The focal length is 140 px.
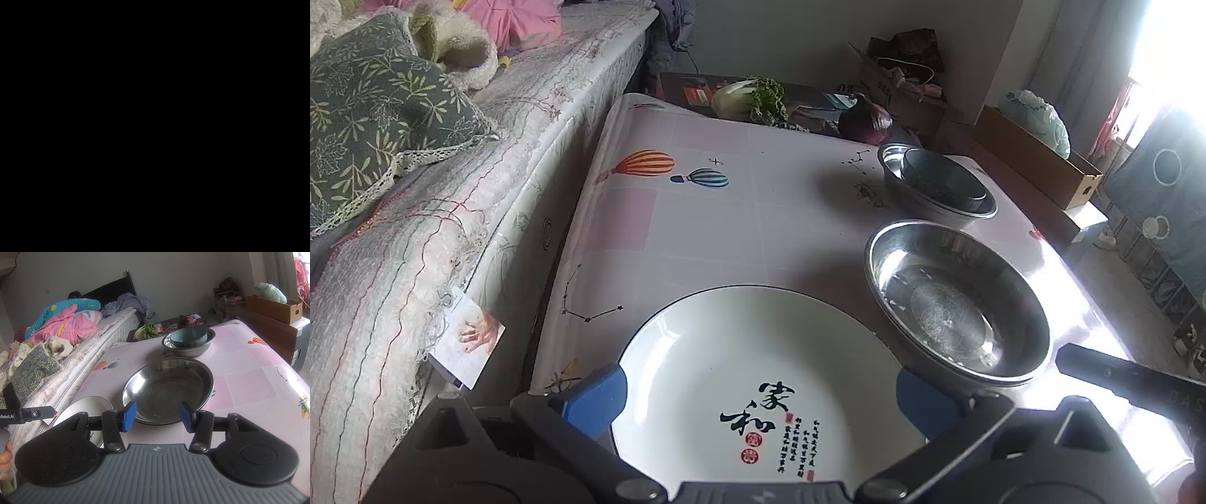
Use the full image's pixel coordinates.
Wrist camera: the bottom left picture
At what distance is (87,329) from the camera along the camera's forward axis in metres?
0.887

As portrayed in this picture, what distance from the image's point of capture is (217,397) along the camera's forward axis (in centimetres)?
27.5

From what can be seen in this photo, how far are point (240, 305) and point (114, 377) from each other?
61.37 inches

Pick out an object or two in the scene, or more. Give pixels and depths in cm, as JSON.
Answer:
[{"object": "teal bowl", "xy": [188, 336], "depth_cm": 45.8}, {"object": "table", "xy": [251, 372], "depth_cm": 29.5}, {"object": "purple vegetable", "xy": [187, 321], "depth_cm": 66.4}, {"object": "deeper steel bowl", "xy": [190, 349], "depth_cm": 37.2}]

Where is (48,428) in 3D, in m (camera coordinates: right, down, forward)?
(-0.378, 0.201, 0.366)

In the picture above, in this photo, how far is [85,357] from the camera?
25.39 inches

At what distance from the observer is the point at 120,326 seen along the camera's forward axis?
3.536 feet

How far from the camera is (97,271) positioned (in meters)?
1.579

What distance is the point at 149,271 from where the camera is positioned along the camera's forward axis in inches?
62.02

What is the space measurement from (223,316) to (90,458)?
189.1cm

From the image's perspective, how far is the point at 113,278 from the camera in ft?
5.385

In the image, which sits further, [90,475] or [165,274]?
[165,274]

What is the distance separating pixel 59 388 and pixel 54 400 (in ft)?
0.169

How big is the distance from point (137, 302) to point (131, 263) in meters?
0.641

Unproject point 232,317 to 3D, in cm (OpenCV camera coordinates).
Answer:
(87.3, -61.6, 143.9)

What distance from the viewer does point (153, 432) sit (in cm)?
25.1

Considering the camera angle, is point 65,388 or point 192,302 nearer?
point 65,388

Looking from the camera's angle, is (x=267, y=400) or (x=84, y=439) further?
(x=267, y=400)
